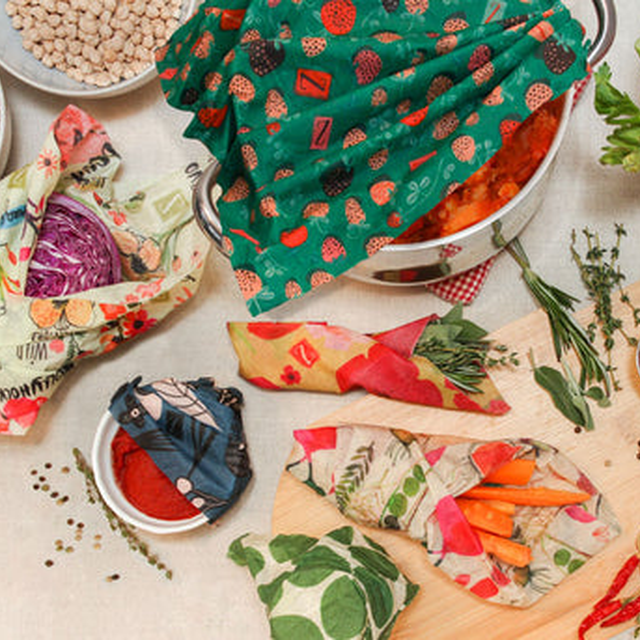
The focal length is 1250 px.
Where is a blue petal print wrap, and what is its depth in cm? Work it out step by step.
Location: (189, 437)
Endpoints: (135, 379), (241, 491)
Apparent span = √((241 − 135)² + (491 − 379)²) = 154 px
True span ≈ 12.3 cm
Distance from the camera = focal length × true span ÷ apparent span = 1250 × 12.3 ÷ 154 = 99.8 cm
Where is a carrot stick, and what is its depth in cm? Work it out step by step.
Location: (527, 495)
Endpoints: (463, 493), (590, 497)
Apparent span = √((590 − 463)² + (497 − 493)²) = 127 px
True span ≈ 9.9 cm
Distance from the camera = focal length × true span ÷ apparent span = 1250 × 9.9 ÷ 127 = 97.4 cm
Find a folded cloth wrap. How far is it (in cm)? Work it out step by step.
Location: (435, 515)
Endpoints: (293, 448), (599, 549)
Apparent span = √((599 − 293)² + (549 − 448)²) = 322 px
True span ≈ 25.3 cm
Distance from the camera = focal length × true span ÷ apparent span = 1250 × 25.3 ÷ 322 = 98.2 cm
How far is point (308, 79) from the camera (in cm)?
84.1
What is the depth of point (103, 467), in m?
0.992
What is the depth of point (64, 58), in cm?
103.3
